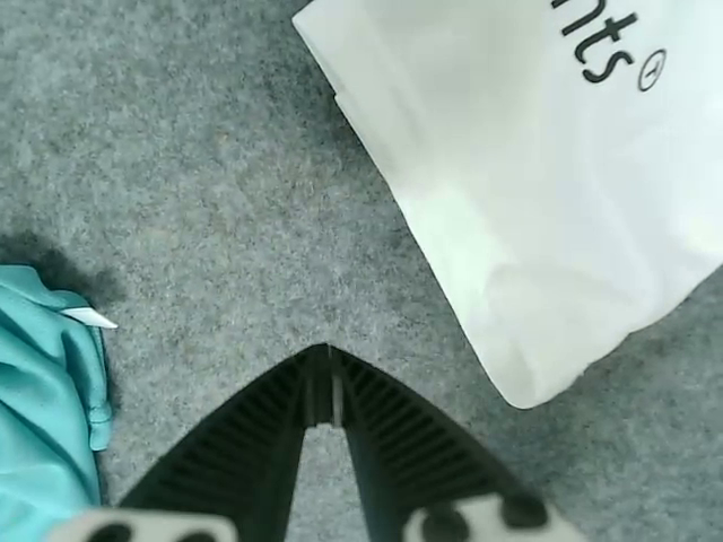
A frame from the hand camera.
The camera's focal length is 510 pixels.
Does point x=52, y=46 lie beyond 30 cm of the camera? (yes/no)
No.
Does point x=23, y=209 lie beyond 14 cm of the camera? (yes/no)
Yes.
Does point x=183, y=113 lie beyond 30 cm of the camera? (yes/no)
No.
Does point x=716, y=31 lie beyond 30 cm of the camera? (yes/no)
No.
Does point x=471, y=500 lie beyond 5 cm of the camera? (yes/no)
Yes.
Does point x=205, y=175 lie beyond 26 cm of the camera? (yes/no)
No.
